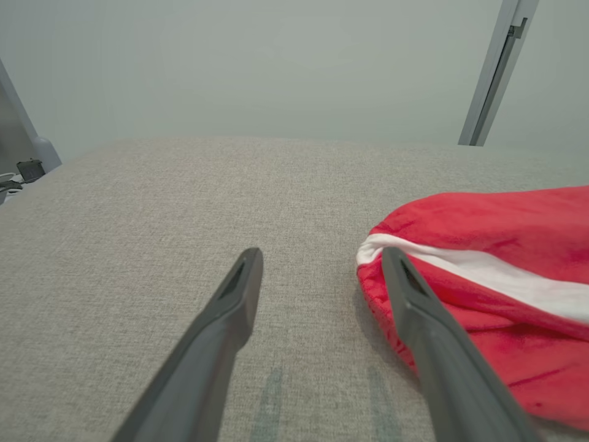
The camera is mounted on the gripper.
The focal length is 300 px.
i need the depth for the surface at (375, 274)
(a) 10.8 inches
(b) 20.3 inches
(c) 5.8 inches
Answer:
c
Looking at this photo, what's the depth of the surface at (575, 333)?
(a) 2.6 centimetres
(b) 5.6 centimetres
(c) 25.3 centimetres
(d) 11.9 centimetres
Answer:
d
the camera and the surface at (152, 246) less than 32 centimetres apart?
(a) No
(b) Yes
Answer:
b
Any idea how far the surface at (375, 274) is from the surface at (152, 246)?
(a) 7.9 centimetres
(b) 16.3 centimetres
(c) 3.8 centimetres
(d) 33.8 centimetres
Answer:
b
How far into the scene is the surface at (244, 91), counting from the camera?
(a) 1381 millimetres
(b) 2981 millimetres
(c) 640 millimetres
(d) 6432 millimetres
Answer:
c
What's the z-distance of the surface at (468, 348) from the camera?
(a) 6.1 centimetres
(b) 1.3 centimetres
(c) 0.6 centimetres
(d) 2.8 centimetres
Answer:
a
